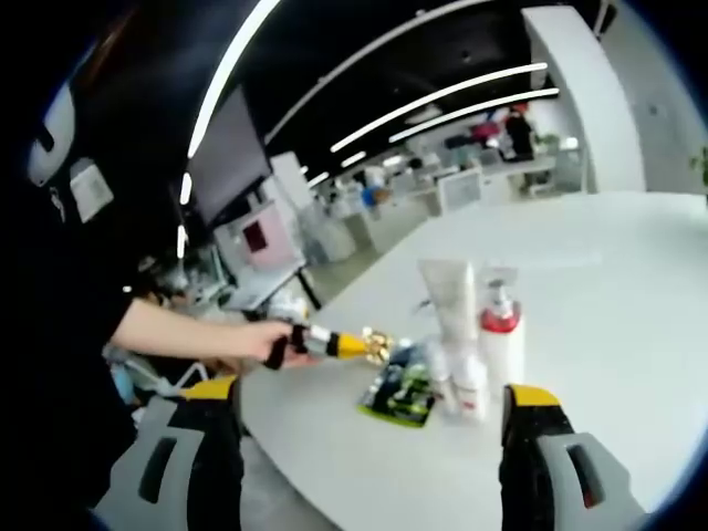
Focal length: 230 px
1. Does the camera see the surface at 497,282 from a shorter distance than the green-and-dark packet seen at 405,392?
yes
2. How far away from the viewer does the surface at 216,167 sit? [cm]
roughly 65.2 cm
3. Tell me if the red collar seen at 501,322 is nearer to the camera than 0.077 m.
no
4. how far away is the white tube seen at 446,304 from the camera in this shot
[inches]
roughly 8.8 in
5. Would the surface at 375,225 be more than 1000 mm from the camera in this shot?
yes
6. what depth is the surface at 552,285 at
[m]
roughly 0.346 m
